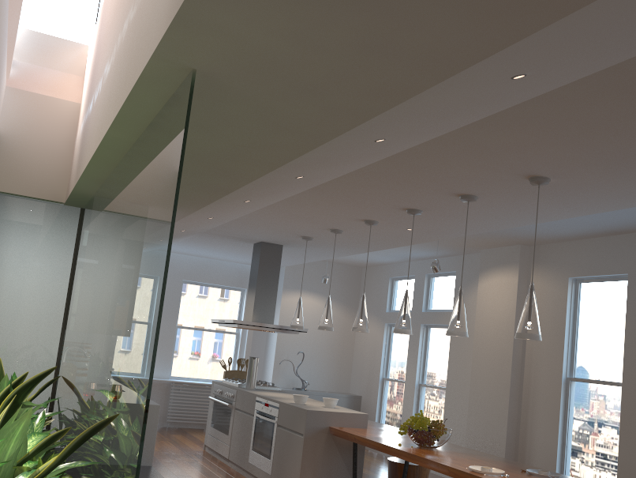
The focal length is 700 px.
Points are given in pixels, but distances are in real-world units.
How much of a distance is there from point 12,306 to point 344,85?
400 centimetres

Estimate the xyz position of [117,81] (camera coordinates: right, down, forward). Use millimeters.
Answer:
(-947, -740, 3352)

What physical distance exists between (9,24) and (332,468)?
4.47 metres

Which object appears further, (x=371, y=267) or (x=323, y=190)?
(x=371, y=267)

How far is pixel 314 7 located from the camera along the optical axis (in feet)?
6.40

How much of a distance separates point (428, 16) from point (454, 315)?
3.14 m

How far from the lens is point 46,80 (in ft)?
18.8

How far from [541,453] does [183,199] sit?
4462mm

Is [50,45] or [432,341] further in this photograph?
[432,341]

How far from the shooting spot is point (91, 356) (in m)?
3.75

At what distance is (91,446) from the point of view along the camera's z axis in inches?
128

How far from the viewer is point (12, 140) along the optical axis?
5497mm

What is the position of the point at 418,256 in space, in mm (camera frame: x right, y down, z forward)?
(1333, 230, 9229)

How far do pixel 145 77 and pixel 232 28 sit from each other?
63cm

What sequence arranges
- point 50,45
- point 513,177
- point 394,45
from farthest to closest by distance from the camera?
point 50,45, point 513,177, point 394,45

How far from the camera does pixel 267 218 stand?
6.70 metres

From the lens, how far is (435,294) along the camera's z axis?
9.25 metres

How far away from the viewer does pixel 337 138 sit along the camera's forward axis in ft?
10.2

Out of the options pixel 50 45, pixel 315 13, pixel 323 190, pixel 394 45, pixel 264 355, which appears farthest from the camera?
pixel 264 355

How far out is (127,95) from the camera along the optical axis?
2.88 meters

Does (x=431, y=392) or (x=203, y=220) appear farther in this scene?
(x=431, y=392)

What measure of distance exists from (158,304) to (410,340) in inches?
292

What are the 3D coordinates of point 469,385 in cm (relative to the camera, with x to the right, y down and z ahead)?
(174, 168, 793)
